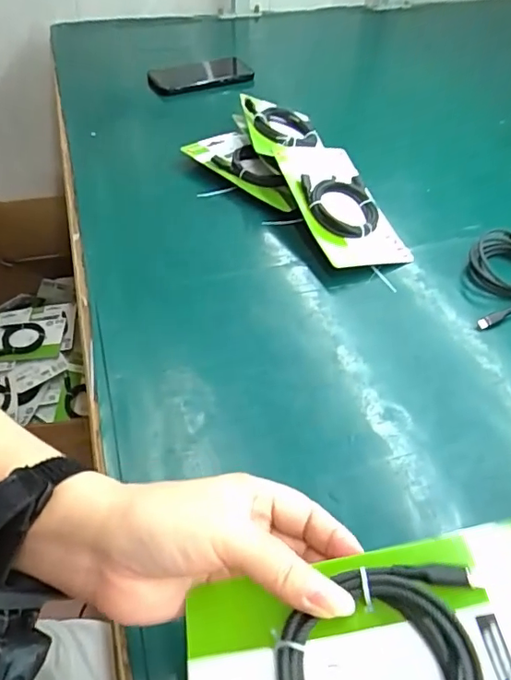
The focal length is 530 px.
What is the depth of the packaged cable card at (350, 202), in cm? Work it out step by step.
Opposite edges: (297, 146), (375, 266)
Real size ~ 15.7 cm
Size in the image = sqrt((375 - 297)**2 + (266 - 146)**2) = 143 px
Distance from the camera = focal length * real size / size in the image = 530 * 15.7 / 143 = 58.2 cm
